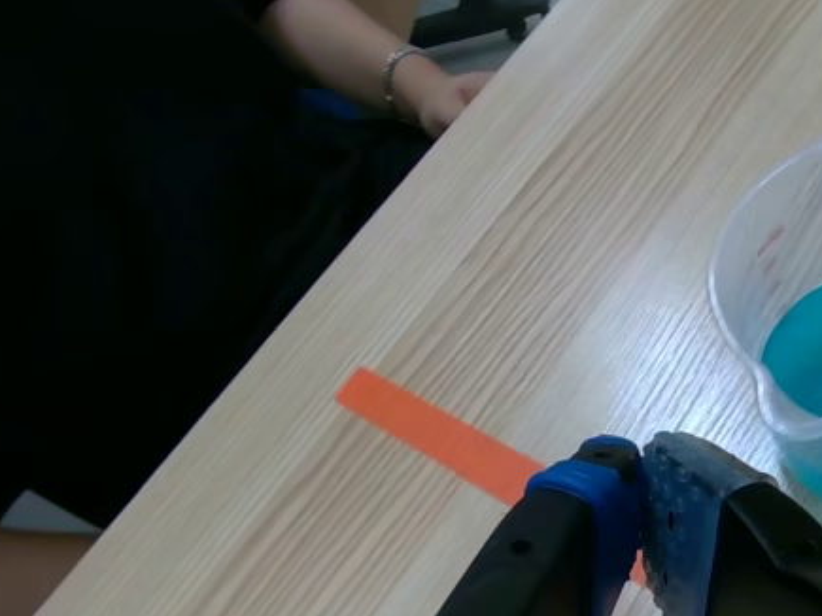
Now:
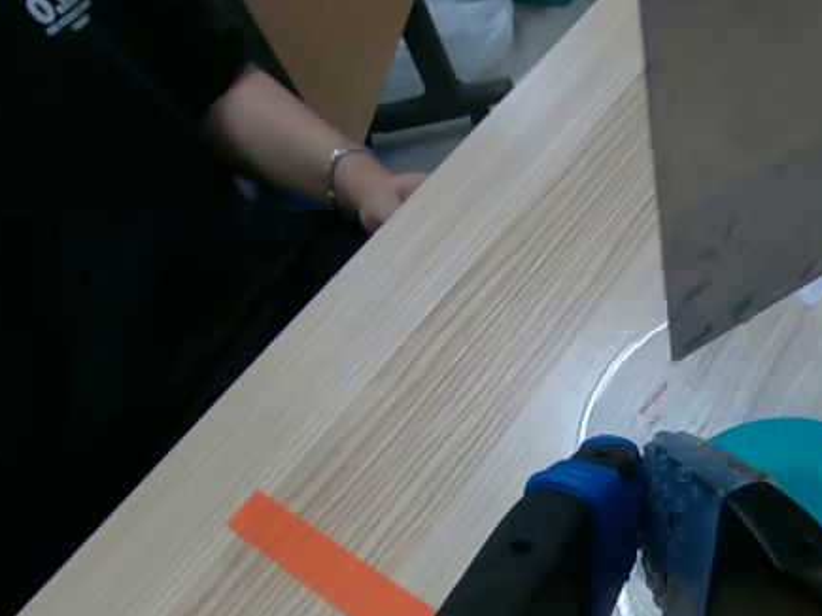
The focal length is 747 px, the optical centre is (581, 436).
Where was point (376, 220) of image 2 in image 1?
[441, 120]
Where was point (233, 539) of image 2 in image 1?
[341, 411]
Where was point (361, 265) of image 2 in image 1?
[442, 153]
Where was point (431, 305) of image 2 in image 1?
[516, 188]
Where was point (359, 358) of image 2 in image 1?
[449, 241]
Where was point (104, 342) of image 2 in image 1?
[189, 243]
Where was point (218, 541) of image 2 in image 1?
[327, 412]
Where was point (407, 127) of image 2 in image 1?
[442, 43]
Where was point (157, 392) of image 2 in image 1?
[239, 292]
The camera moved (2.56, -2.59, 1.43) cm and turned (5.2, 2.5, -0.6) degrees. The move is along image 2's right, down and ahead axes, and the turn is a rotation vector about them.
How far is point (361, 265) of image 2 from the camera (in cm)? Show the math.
Match in image 1: (442, 153)
Lens distortion: small
With the camera's turn undone = (442, 153) rotated by (-5.2, -2.5, 0.6) degrees = (415, 224)
Shift in x = 415 - 361 = 54 px
Pixels from centre = 415 - 581 = -166 px
Depth = (focal length · move right - pixels from centre · move ahead) / shift = (747 · 2.56 - (-166) · 1.43) / 54 = (1912.32 - (-237.38)) / 54 = 2149.7 / 54 = 39.8 cm
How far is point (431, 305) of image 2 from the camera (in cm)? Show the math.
Match in image 1: (516, 188)
Lens distortion: small
With the camera's turn undone = (516, 188) rotated by (-5.2, -2.5, 0.6) degrees = (487, 260)
Shift in x = 487 - 431 = 56 px
Pixels from centre = 487 - 581 = -94 px
Depth = (focal length · move right - pixels from centre · move ahead) / shift = (747 · 2.56 - (-94) · 1.43) / 56 = (1912.32 - (-134.42)) / 56 = 2046.74 / 56 = 36.5 cm
